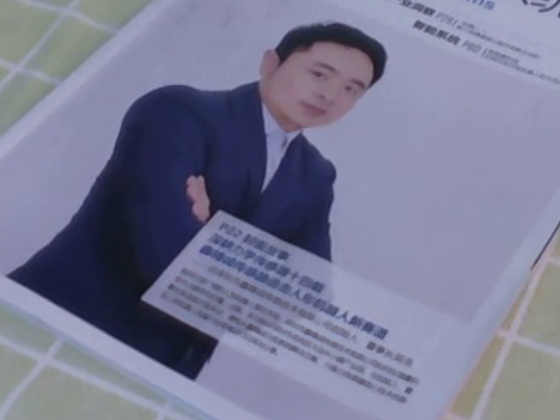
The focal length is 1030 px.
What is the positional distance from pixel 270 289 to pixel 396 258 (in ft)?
0.166

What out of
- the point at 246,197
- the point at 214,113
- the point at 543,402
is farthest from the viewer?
the point at 214,113

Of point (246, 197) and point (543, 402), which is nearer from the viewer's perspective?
point (543, 402)

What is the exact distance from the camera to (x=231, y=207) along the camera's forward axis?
0.415 meters

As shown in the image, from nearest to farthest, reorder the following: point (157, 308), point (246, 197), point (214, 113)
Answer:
point (157, 308) → point (246, 197) → point (214, 113)

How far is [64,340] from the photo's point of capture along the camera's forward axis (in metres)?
0.378

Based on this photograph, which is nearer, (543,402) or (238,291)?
(543,402)

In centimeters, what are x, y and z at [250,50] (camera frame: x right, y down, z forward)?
(-1.3, -7.2, 47.3)

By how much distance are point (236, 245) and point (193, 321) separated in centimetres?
3.9

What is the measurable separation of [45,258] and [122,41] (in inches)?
4.90

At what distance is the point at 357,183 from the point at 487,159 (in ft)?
0.183

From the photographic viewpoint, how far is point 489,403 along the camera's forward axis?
1.174ft

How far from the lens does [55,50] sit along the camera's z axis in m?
0.479

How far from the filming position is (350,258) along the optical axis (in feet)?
1.305

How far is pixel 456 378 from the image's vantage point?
1.193ft

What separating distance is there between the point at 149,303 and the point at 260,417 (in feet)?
0.211

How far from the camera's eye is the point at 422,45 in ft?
1.554

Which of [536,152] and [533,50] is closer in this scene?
[536,152]

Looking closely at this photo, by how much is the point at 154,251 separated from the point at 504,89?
0.559 feet

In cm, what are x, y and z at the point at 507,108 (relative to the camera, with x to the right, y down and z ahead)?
(9.8, -4.4, 44.7)

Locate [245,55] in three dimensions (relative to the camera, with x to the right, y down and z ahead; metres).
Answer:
(-0.016, -0.069, 0.471)

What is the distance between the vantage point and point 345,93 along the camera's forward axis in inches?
17.90

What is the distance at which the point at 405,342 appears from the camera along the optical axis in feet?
1.224
